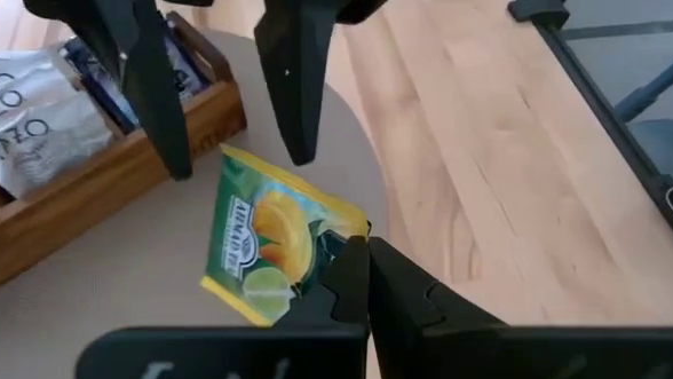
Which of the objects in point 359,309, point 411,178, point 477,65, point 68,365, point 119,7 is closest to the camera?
point 359,309

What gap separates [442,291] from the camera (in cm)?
7.1

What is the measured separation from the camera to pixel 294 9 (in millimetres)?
134

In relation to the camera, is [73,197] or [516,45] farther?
[516,45]

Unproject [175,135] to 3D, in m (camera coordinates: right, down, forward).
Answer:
(-0.049, -0.016, 0.112)

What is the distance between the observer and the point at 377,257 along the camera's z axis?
8.9 cm

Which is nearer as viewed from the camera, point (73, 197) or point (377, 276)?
point (377, 276)

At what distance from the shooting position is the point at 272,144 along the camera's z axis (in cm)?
28.9

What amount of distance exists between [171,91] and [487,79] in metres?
0.303

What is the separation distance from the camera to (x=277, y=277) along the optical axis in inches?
4.93

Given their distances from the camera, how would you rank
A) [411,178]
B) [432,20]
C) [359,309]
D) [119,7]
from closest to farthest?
[359,309] → [119,7] → [411,178] → [432,20]

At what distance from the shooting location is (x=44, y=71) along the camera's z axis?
214 millimetres

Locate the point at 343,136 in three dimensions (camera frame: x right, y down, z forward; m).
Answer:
(0.006, -0.042, 0.297)

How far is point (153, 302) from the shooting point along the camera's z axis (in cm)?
22.9

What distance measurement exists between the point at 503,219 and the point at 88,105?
27.7 cm

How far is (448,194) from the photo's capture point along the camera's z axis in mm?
278

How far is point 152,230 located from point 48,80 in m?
0.108

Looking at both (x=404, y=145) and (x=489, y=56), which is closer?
(x=404, y=145)

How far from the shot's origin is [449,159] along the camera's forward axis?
293mm

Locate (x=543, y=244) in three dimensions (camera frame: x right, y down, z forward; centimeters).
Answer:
(14.6, 3.9, 26.2)

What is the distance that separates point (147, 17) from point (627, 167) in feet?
1.147

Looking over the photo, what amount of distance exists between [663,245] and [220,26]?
1.346ft

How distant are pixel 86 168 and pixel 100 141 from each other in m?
0.018
